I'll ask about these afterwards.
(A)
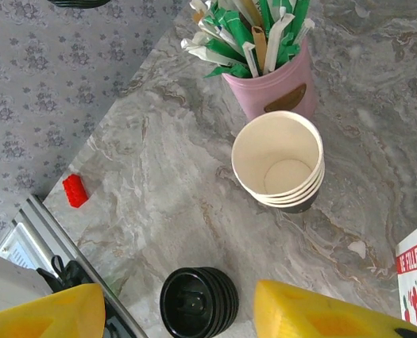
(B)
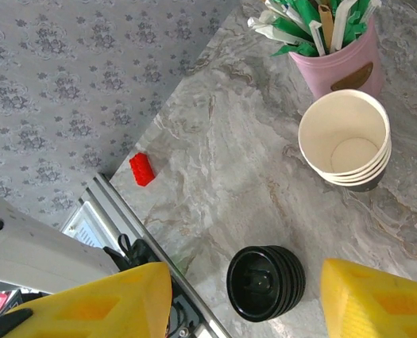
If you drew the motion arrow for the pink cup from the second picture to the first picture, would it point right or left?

Left.

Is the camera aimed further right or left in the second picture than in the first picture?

Left.

